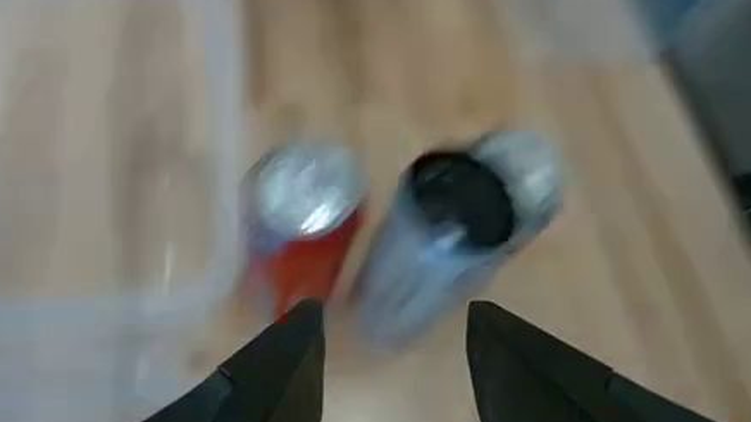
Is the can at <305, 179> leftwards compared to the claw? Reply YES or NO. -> YES
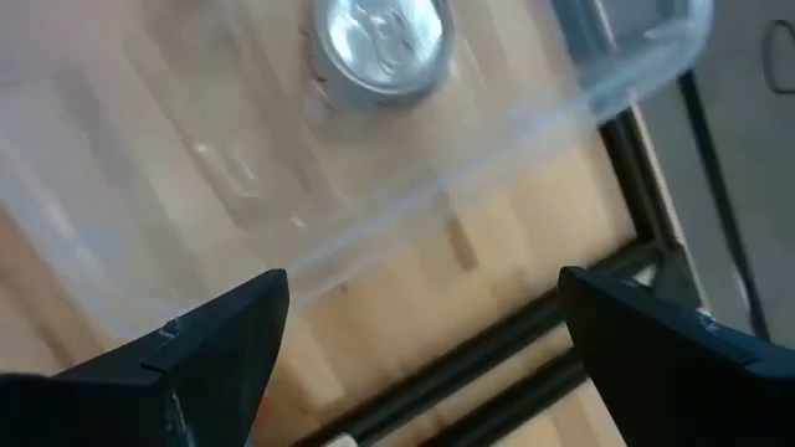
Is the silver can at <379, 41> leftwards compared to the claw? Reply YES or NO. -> YES
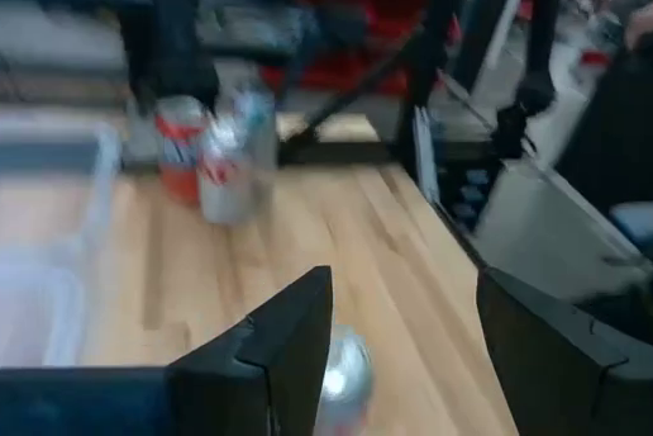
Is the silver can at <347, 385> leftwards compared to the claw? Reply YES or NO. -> YES
